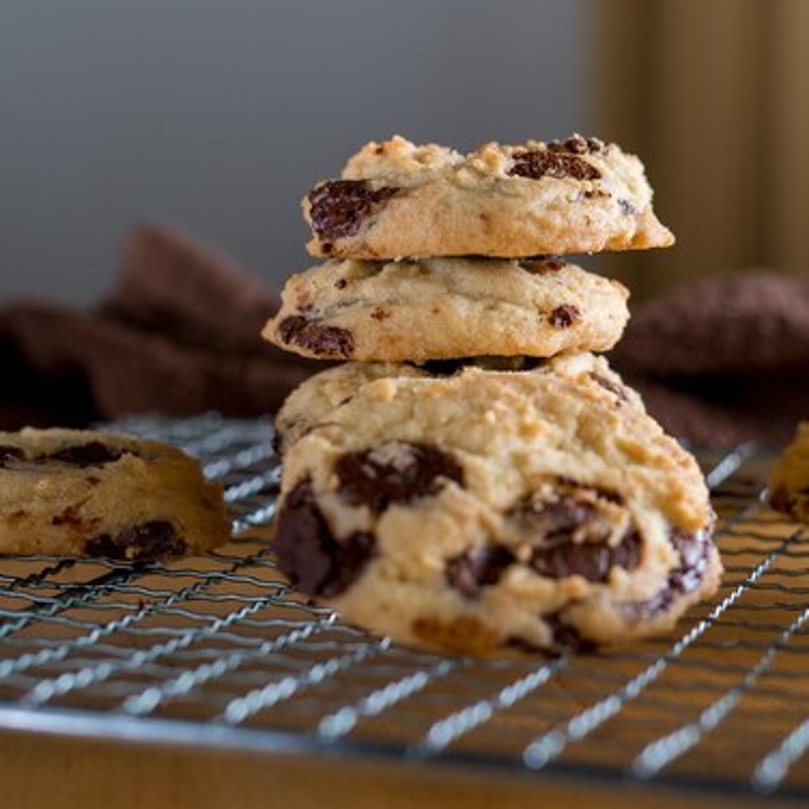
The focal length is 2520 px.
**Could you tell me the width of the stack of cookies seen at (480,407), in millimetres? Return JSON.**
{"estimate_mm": 61}

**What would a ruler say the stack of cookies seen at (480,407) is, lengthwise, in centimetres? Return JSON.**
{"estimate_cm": 8.8}

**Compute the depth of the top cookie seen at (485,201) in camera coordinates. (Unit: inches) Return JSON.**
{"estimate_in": 18.4}

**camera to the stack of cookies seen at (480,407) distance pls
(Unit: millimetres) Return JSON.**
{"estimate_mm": 432}

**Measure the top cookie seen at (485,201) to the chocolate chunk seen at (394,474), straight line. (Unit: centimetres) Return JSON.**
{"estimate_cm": 7.2}

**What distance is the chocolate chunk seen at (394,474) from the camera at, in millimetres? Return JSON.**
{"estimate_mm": 415}

